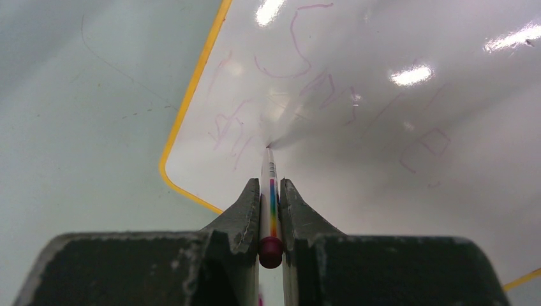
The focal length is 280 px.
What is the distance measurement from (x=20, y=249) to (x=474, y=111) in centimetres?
39.4

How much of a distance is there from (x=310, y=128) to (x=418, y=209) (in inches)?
4.81

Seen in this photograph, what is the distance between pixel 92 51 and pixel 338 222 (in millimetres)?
319

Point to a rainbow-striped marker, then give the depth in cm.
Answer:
(270, 213), 10.7 cm

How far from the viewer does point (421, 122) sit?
0.633 ft

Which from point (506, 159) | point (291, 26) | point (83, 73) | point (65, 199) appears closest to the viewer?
point (291, 26)

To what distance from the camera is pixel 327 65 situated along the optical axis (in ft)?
0.603

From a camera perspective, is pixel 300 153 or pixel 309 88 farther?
pixel 300 153

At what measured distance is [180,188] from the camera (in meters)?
0.263

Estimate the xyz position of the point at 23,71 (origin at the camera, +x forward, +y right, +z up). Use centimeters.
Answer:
(28.0, -25.6, 8.5)

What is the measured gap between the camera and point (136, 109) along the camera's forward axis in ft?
0.982

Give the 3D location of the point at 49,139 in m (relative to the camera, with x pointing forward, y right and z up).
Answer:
(0.274, -0.225, 0.015)

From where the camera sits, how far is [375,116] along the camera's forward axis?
0.196m

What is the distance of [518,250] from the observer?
0.247m

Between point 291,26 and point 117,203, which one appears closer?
point 291,26

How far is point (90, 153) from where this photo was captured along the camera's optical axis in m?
0.280

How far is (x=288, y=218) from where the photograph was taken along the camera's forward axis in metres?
0.091

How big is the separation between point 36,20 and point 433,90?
0.391 m
